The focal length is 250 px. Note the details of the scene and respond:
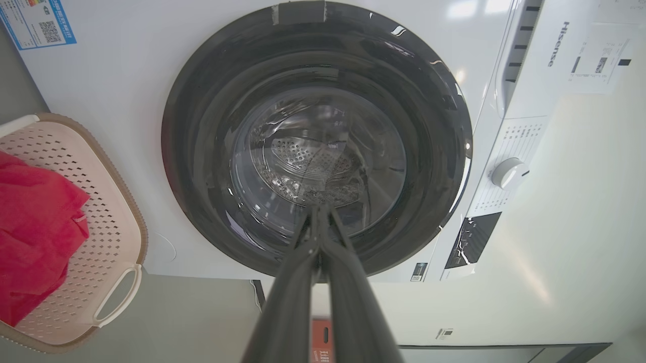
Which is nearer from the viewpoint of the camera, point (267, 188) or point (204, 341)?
point (267, 188)

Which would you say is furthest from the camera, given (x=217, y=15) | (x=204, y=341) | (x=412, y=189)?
(x=204, y=341)

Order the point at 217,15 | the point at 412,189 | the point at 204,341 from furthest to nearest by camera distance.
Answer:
the point at 204,341 > the point at 412,189 > the point at 217,15

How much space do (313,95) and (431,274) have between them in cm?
50.0

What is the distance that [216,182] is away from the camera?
448 mm

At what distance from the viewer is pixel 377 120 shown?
392 mm

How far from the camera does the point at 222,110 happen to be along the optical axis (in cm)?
37.9

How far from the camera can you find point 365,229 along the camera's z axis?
502 millimetres

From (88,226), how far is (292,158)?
41.0 cm

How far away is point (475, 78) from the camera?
365mm

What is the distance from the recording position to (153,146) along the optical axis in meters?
0.437

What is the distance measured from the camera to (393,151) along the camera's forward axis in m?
0.414

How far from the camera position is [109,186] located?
1.406 ft

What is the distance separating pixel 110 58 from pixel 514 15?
588mm

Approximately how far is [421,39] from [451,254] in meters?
0.459

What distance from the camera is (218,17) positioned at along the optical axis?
12.93 inches

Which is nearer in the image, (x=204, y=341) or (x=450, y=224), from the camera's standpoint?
(x=450, y=224)

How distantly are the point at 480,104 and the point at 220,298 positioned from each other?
118.6 cm

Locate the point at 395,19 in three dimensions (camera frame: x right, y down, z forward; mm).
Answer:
(97, -229, 322)

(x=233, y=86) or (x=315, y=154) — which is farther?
(x=315, y=154)

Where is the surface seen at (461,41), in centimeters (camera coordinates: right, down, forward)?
(19.4, -21.1, 33.8)

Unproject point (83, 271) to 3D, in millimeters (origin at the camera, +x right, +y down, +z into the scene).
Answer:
(-439, 146, 435)

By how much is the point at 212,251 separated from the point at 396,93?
51.6 cm
